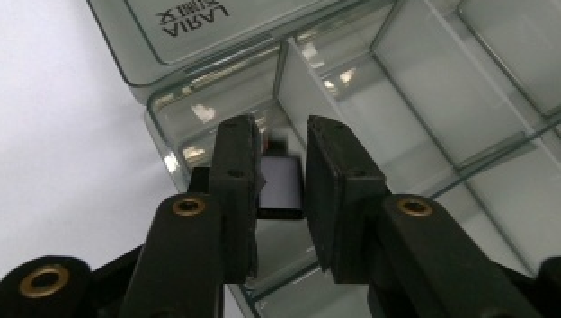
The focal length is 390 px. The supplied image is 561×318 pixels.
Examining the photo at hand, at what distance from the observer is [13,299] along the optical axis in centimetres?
5.3

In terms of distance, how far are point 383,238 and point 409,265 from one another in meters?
0.01

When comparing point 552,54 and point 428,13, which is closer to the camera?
point 428,13

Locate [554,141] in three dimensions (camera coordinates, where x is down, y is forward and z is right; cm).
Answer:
(-0.8, 16.8, 11.3)

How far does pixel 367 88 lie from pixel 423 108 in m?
0.02

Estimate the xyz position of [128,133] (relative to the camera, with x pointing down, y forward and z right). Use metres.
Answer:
(-0.010, 0.150, -0.060)

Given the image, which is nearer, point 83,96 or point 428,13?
point 428,13

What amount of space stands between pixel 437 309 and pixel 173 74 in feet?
0.32

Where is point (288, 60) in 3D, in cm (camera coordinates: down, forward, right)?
(-3.3, 12.8, 0.2)

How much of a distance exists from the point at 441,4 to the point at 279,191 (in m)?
0.12

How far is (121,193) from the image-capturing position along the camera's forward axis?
0.468ft

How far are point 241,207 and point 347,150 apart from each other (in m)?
0.03

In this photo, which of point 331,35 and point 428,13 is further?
point 331,35

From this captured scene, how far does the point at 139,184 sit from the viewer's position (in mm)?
145

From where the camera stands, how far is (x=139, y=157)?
0.15 m

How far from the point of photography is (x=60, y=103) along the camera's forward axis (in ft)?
0.49

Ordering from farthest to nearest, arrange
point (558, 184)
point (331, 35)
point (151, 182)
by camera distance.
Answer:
point (331, 35)
point (151, 182)
point (558, 184)

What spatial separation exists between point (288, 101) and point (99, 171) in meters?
0.08

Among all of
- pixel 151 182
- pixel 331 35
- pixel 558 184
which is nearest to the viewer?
pixel 558 184

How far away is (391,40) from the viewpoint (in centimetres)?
15.5

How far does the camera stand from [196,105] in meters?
0.16

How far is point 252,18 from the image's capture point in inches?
6.36

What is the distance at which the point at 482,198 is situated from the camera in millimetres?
154
